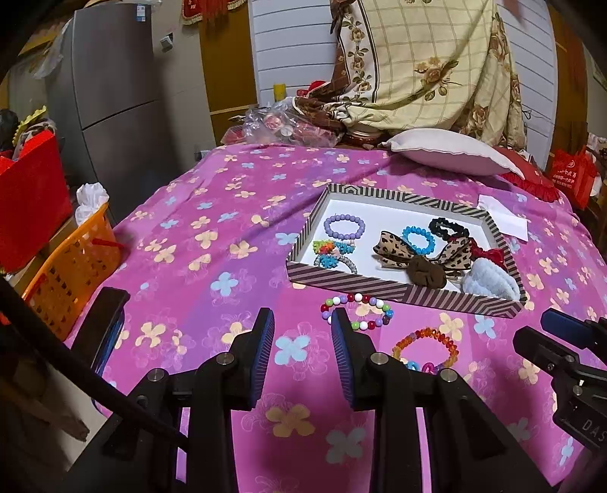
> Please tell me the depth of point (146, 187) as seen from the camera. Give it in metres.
It's 1.054 m away.
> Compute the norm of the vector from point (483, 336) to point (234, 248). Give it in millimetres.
My estimate is 379 mm.
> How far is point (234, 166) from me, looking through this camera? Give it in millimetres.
631 mm, roughly.
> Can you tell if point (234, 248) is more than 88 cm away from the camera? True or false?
false
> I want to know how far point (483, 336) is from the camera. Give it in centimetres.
Approximately 21.2 cm.
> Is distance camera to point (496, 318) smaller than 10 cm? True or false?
false
